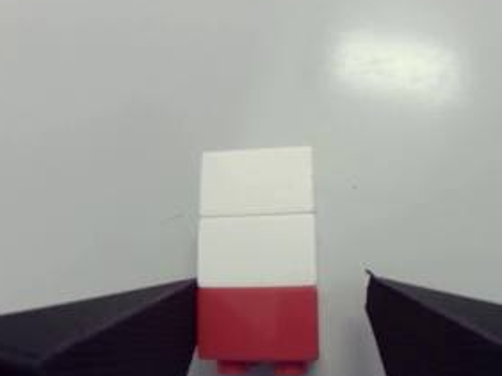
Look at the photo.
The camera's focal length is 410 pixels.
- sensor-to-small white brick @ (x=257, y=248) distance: 121 mm
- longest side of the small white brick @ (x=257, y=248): 36 mm
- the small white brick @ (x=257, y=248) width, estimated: 21 mm
